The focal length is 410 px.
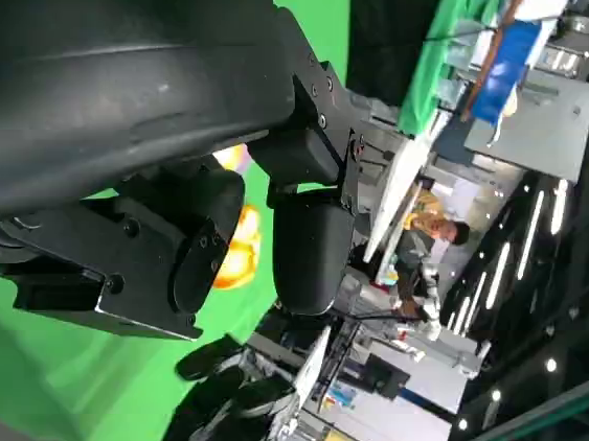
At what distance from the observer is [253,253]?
1.616ft

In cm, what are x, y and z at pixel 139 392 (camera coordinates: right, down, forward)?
(-17.1, 19.0, 45.0)

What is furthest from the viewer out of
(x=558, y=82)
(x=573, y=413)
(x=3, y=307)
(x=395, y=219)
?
(x=573, y=413)

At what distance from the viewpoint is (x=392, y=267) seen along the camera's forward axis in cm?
286.1

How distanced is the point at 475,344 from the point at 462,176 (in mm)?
4101

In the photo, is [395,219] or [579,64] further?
[579,64]

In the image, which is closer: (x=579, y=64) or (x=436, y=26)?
(x=436, y=26)

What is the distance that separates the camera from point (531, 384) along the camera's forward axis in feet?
13.88

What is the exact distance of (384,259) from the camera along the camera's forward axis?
2.60 meters

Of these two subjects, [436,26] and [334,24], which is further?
[436,26]

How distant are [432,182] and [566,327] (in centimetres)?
245.7

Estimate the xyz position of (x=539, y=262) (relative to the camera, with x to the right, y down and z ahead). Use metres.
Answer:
(3.058, 0.531, 5.042)

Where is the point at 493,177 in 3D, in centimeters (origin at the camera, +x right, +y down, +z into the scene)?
(299.9, -65.9, 616.0)

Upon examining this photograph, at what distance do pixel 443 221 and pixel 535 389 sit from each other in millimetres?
2683

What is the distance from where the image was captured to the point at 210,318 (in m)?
0.55

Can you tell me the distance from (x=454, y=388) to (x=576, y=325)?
1.45 meters

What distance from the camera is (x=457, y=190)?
6182 mm

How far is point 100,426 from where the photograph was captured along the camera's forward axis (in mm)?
406

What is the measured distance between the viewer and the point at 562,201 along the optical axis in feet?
16.97

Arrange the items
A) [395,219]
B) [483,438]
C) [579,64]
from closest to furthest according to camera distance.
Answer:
[395,219] → [483,438] → [579,64]

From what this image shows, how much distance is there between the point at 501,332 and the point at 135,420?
5729mm

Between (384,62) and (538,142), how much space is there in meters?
0.66

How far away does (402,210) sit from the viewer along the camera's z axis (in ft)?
8.21
